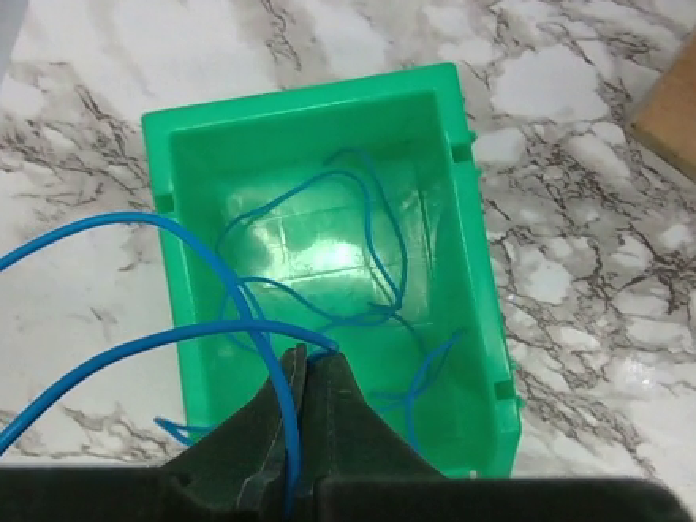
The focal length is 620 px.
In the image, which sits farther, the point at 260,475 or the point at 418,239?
the point at 418,239

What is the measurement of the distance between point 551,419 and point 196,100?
0.237m

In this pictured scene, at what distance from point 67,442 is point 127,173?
13.7 cm

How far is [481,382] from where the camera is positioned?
23.3cm

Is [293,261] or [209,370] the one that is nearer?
[209,370]

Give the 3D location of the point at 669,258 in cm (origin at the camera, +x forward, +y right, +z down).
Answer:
(30.9, 16.1, -0.1)

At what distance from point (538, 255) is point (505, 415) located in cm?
11.0

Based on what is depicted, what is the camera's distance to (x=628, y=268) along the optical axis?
30.9cm

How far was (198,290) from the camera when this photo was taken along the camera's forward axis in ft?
0.762

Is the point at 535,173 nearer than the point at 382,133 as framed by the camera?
No

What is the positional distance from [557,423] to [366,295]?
4.48 inches

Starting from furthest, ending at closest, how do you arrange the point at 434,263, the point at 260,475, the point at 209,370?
the point at 434,263
the point at 209,370
the point at 260,475

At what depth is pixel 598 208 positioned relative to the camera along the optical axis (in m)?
0.311

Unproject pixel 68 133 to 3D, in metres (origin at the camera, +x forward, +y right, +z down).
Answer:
(0.312, -0.140, -0.064)

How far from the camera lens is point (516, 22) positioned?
318 mm

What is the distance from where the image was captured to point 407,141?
28.9cm

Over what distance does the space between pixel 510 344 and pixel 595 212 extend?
0.257 ft

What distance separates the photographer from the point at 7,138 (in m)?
0.312

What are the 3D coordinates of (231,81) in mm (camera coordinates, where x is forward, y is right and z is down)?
(314, -58, -90)

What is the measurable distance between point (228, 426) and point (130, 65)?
269mm

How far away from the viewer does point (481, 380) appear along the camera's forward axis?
0.764 feet

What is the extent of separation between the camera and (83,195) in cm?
30.9

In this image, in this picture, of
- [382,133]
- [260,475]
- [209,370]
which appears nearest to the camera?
[260,475]
